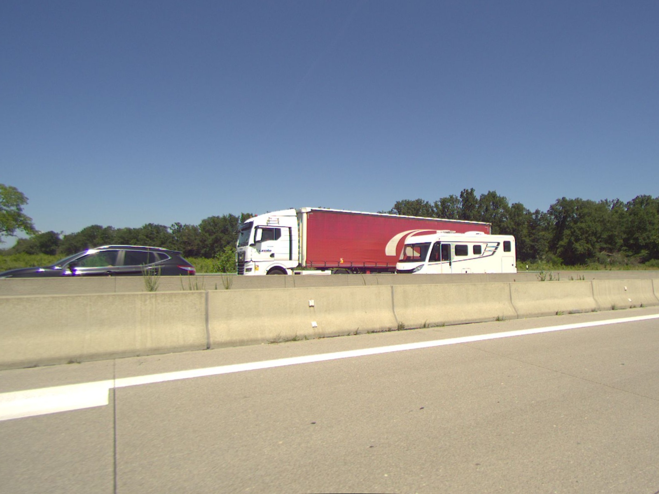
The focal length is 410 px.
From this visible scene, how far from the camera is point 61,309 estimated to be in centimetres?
550

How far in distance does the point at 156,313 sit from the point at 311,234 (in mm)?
15185

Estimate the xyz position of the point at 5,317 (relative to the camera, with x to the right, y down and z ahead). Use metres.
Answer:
(-3.96, 0.83, 5.22)

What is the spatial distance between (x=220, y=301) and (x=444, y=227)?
20770 mm

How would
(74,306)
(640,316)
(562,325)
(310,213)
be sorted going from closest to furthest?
(74,306) → (562,325) → (640,316) → (310,213)

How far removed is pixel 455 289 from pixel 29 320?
7.37 metres

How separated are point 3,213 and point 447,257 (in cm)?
5041

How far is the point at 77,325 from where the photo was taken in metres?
5.54

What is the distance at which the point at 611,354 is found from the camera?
18.9ft

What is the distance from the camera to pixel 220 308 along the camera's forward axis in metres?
6.43

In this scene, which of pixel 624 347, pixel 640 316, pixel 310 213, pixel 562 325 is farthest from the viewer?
pixel 310 213

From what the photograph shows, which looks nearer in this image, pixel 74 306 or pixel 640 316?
pixel 74 306

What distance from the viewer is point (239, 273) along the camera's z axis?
8.88 meters

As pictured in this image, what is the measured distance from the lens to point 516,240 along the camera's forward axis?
73.8 ft

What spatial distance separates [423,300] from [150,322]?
16.7ft

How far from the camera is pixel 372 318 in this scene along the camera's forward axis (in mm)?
7562

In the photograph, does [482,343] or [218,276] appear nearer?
[482,343]

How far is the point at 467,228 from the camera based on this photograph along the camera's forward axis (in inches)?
832

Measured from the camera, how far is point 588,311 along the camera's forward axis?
9988 mm

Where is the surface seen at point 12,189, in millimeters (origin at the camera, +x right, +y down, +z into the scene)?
(-36555, -6402, 49236)

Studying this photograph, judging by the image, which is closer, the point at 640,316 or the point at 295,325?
the point at 295,325

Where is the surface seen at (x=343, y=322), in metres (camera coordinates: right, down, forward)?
(0.25, 1.28, 7.21)

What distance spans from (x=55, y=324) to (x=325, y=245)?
16367 mm
